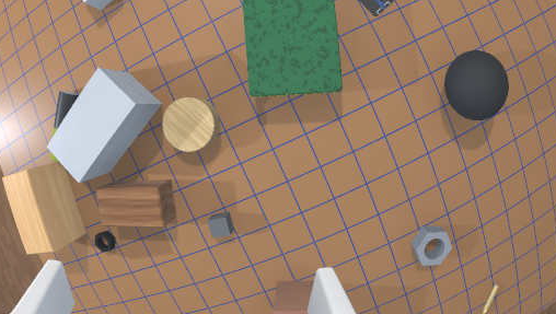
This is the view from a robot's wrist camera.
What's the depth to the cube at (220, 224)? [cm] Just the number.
29.4
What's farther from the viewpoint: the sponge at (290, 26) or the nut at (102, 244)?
nut
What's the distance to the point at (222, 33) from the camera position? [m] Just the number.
0.285
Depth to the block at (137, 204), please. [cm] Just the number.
27.9
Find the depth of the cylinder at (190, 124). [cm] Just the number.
27.7
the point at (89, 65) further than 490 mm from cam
no
